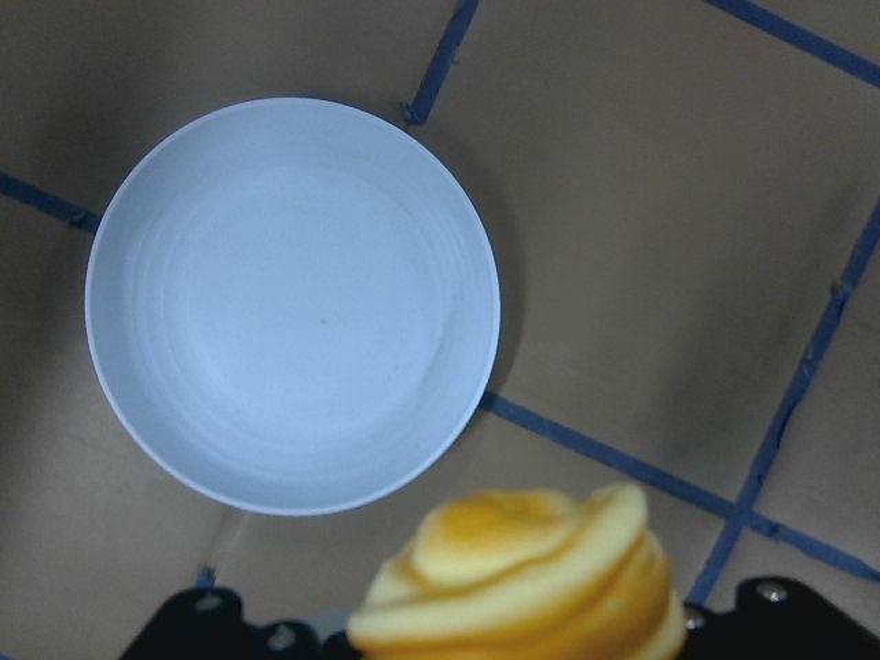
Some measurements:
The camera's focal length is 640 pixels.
[request] If the image were mistakenly rotated 180 degrees, which side of centre would the plate at (294, 305) land on, right or left?
[reply] right
[request] Would shoving the plate at (294, 305) leftward bring it closer to the middle of the picture?
[reply] no
